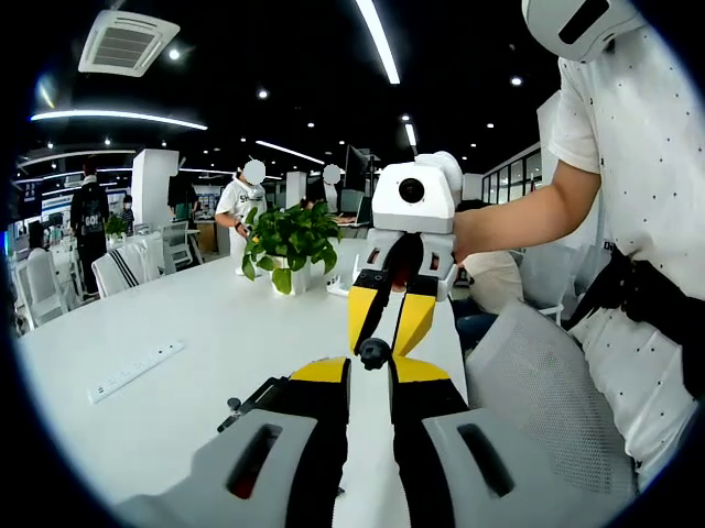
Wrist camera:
Question: camera to the dark rubber stopper @ [375, 352] distance pls
Answer: 12 cm.

Question: Guess how far the point at [435, 266] is from the lens.
Answer: 19 cm.

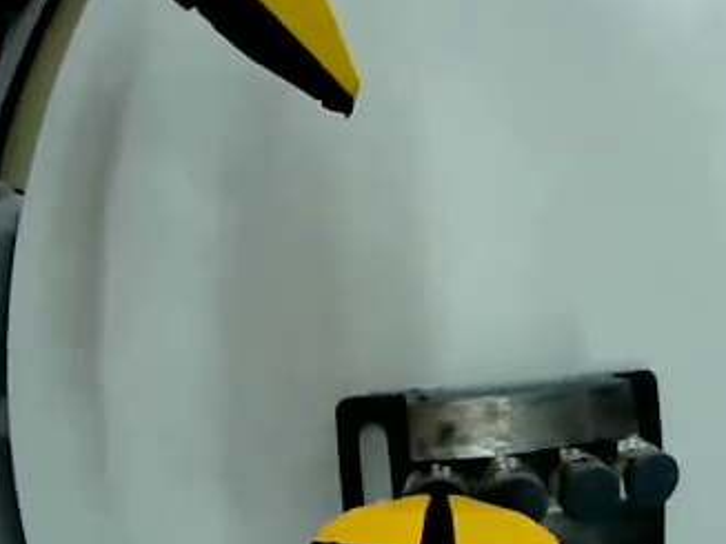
Question: camera to the point at [236, 194] distance pls
Answer: 22 cm.

Question: Guess how far the point at [85, 303] is from the lens.
Answer: 22 cm.

